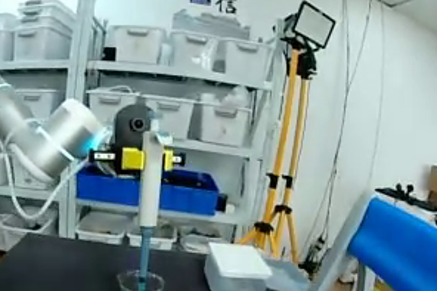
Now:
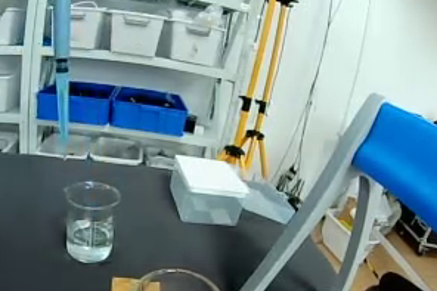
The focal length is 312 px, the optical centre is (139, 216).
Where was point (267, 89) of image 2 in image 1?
[293, 164]
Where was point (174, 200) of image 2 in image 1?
[208, 282]
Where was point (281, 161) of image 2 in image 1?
[309, 233]
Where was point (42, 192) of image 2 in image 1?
[92, 275]
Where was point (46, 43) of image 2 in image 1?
hidden
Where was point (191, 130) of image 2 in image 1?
[222, 209]
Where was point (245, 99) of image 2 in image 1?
[272, 176]
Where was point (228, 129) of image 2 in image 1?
[257, 206]
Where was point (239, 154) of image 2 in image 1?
[268, 230]
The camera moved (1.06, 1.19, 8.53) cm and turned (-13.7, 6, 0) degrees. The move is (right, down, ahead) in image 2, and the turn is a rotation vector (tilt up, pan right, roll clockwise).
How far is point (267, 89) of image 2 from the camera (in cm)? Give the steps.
In image 1: (293, 164)
Lens distortion: too large to triangulate
Depth by eye ≈ 171.4 cm
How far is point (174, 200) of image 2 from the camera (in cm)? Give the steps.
In image 1: (208, 282)
Lens distortion: small
Without the rotation = (208, 282) rotated by (13.7, -6, 0) degrees = (173, 206)
Shift in y = 206 - 200 = 6 px, too small to triangulate
Depth by eye ≈ 55.3 cm
